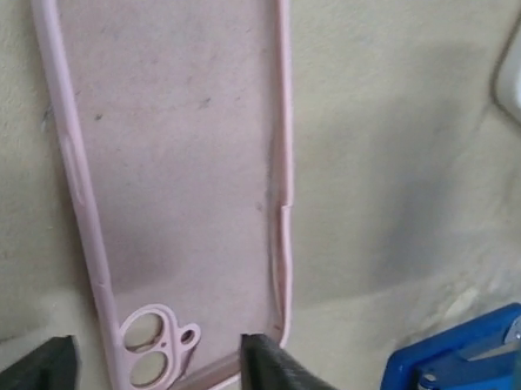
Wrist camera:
Operator: In the approach direction, what's the distance between the fingertips and the pink case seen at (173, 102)?
Robot: 5.8cm.
Operator: how much do we shift the wrist sideways to center the fingers on the pink case
Robot: 0.4cm right.
